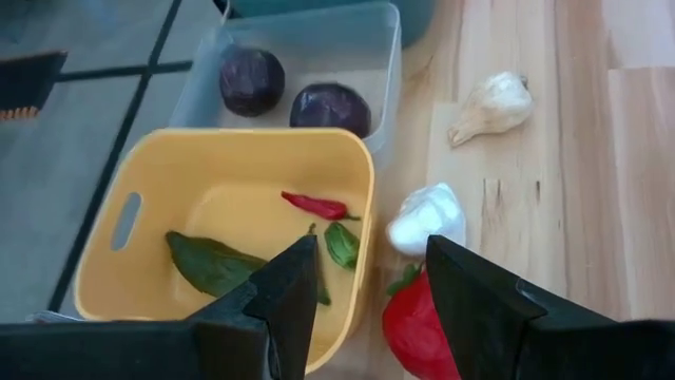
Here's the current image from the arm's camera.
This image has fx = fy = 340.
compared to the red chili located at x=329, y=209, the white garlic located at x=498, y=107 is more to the right in this shot.
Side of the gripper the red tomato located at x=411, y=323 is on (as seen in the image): right
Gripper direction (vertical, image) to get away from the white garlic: down.
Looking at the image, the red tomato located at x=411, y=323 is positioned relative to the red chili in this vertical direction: down.
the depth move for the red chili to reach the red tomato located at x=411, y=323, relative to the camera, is closer
